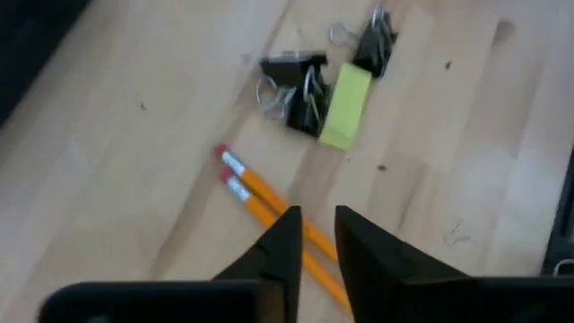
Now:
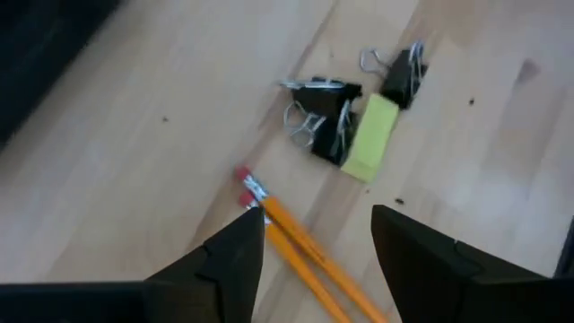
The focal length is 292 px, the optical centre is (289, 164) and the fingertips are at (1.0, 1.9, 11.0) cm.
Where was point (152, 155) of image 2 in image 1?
[133, 142]
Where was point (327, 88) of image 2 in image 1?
[297, 62]
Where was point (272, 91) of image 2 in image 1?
[244, 70]
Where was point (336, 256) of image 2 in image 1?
[320, 224]
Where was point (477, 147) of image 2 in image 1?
[458, 110]
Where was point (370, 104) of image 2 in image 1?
[342, 74]
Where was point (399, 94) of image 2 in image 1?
[369, 61]
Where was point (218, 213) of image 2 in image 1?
[202, 190]
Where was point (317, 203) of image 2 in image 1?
[298, 174]
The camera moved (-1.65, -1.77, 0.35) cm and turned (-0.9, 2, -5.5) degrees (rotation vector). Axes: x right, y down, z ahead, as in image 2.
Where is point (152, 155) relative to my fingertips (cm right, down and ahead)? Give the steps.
In image 1: (133, 142)
Lens distortion: small
Without the rotation = (133, 142) rotated by (0.9, -2, 5.5) degrees = (123, 121)
Shift in y = 121 − 155 = -34 px
Pixels from centre = 121 − 164 = -43 px
Depth = (focal length × move down − pixels from centre × move ahead) / shift = (292 × (-1.77) − (-43) × 0.35) / (-34) = (-516.84 − (-15.05)) / (-34) = -501.79 / (-34) = 14.8 cm
Right of the camera = (x − centre x) × depth / focal length = (152 − 289) × 14.8 / 292 = -6.9 cm
Down from the camera = (y − centre y) × depth / focal length = (155 − 164) × 14.8 / 292 = -0.5 cm
From the fingertips = (right, down, depth) − fingertips = (-6.9, -0.5, 14.8) − (1.0, 1.9, 11.0) = (-7.9, -2.4, 3.8) cm
Between the fingers? no
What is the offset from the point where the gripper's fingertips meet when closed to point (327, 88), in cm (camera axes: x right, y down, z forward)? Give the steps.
In image 1: (297, 62)
Lens distortion: small
Without the rotation = (297, 62) rotated by (0.9, -2, 5.5) degrees = (297, 58)
Shift in x = 297 − 327 = -30 px
Pixels from centre = 297 − 289 = 8 px
Depth = (focal length × move right − pixels from centre × move ahead) / shift = (292 × (-1.65) − 8 × 0.35) / (-30) = (-481.8 − 2.8) / (-30) = -484.6 / (-30) = 16.2 cm
Right of the camera = (x − centre x) × depth / focal length = (327 − 289) × 16.2 / 292 = 2.1 cm
Down from the camera = (y − centre y) × depth / focal length = (88 − 164) × 16.2 / 292 = -4.2 cm
From the fingertips = (right, down, depth) − fingertips = (2.1, -4.2, 16.2) − (1.0, 1.9, 11.0) = (1.1, -6.1, 5.2) cm
Between the fingers? no
